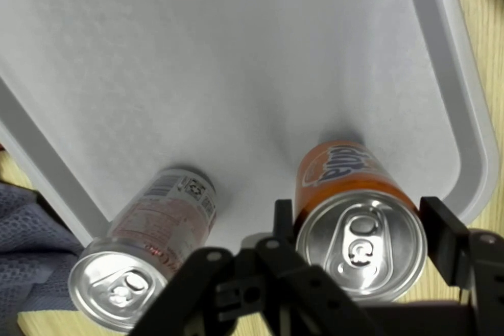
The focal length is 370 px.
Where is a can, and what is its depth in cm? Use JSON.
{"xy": [132, 259], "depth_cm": 18.4}
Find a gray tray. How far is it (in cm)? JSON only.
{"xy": [118, 88], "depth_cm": 25.4}
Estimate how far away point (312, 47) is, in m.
0.239
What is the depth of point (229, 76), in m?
0.248
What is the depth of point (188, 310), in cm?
9.1
